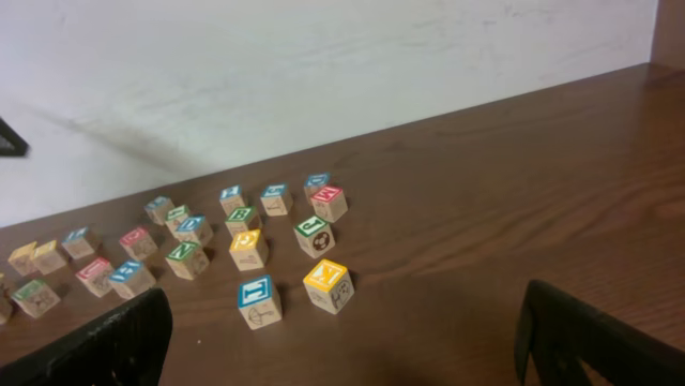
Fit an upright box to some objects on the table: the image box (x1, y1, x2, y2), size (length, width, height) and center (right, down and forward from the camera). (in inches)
- wooden alphabet block: [303, 259, 354, 314]; [1.2, 1.1, 1.3]; [-0.4, 3.3, 12.1] in
- wooden alphabet block: [238, 276, 283, 330]; [1.3, 1.0, 1.3]; [-2.8, 3.9, 12.2] in

